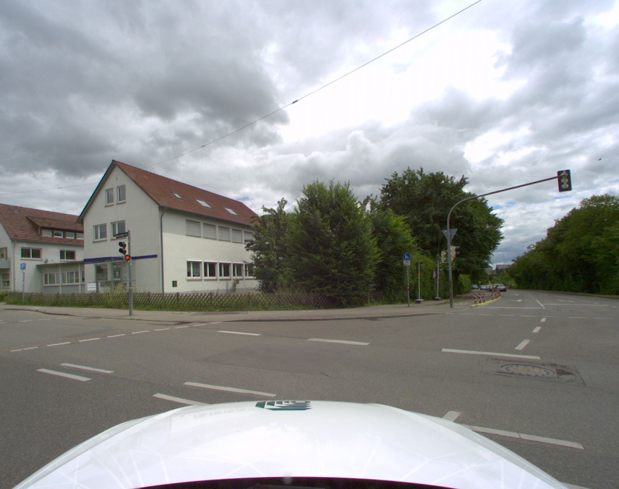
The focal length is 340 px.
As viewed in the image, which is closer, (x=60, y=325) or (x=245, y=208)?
(x=60, y=325)

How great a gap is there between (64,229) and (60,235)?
0.85 metres

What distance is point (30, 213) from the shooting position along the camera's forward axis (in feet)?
128

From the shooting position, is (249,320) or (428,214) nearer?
(249,320)

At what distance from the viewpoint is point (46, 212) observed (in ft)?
135

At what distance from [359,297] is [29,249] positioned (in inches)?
1500

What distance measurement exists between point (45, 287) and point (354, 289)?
3702cm

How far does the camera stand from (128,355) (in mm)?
6494

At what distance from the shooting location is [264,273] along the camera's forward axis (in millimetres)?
26941

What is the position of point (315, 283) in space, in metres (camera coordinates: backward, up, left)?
(-18.58, -2.14, -0.24)

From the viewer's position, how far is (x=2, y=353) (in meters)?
6.89

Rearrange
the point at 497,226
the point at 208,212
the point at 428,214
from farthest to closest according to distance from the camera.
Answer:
the point at 497,226 → the point at 428,214 → the point at 208,212

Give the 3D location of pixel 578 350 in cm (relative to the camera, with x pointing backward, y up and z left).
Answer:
(-690, -207, -518)

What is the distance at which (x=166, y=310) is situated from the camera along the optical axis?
15.7 meters

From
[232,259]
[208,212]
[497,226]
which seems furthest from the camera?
[497,226]

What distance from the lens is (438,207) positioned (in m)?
38.3

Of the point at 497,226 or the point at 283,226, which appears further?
the point at 497,226

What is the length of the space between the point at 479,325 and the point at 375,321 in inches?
124

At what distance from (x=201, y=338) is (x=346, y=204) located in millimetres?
12756

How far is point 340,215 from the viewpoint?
62.9 ft

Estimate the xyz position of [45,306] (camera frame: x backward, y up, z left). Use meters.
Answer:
(-19.59, -3.84, 16.85)

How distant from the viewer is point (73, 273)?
33567 mm

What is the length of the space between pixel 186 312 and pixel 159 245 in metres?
9.81
